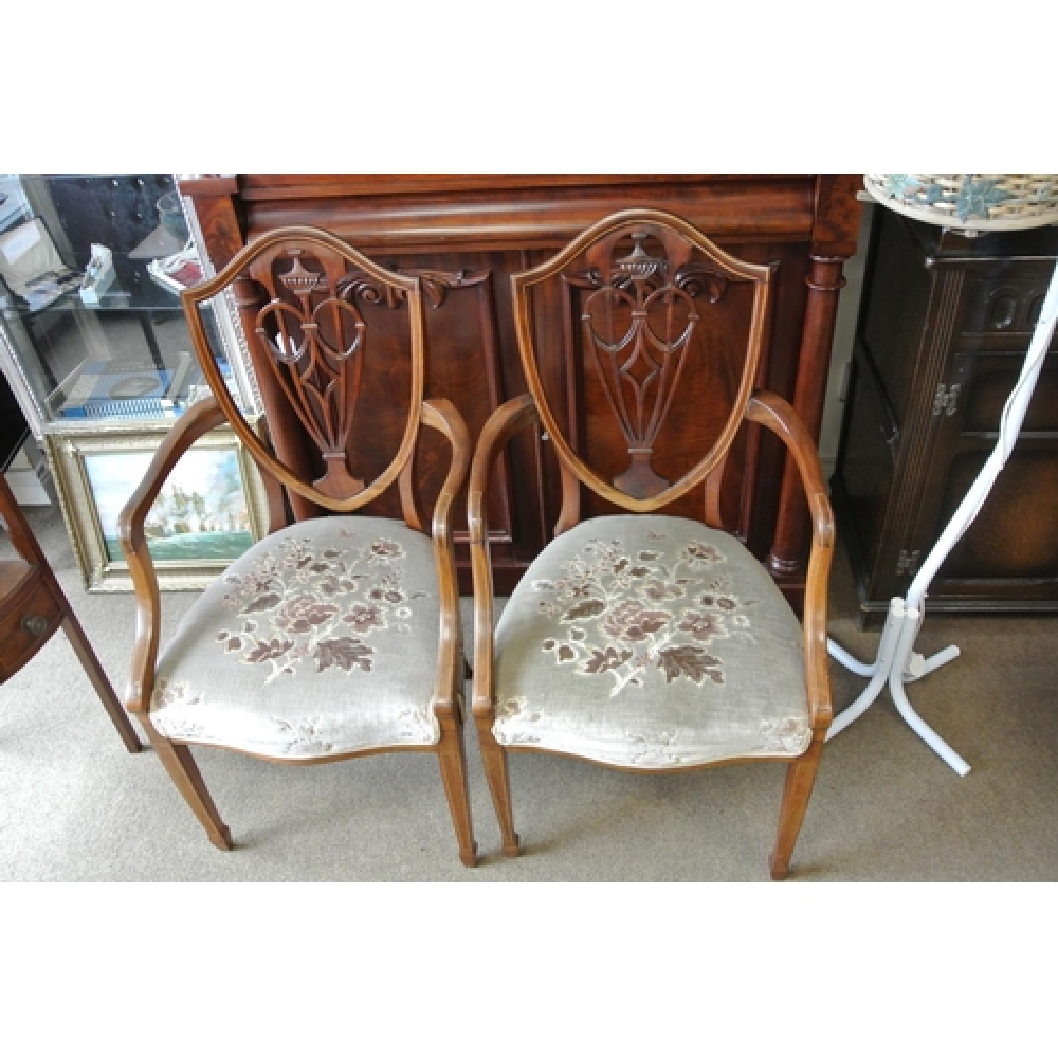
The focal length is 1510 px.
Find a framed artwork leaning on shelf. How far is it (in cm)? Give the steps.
Location: (178, 515)
Endpoints: (58, 489), (265, 521)
Size in the image = sqrt((265 - 58)^2 + (521 - 489)^2) = 209 px
Real size: about 42.0 cm
Distance = focal length * real size / size in the image = 1510 * 42.0 / 209 = 303.4 cm
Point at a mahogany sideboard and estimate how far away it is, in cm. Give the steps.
Location: (523, 238)
Endpoints: (180, 187), (828, 365)
Size in the image = sqrt((828 - 180)^2 + (365 - 187)^2) = 672 px
Real size: about 110.7 cm
Distance = focal length * real size / size in the image = 1510 * 110.7 / 672 = 248.7 cm
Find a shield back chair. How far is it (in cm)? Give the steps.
Location: (646, 527)
Endpoints: (633, 210), (773, 877)
Size in the image = sqrt((773 - 633)^2 + (877 - 210)^2) = 682 px
Real size: about 105.6 cm
Distance = focal length * real size / size in the image = 1510 * 105.6 / 682 = 233.8 cm
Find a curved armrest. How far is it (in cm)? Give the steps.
Location: (819, 546)
Endpoints: (781, 398), (828, 724)
Size in the image = sqrt((828 - 781)^2 + (724 - 398)^2) = 329 px
Real size: about 47.7 cm
Distance = focal length * real size / size in the image = 1510 * 47.7 / 329 = 218.9 cm
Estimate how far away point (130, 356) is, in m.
2.990
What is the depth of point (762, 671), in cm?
221.0
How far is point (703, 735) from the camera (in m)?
2.178
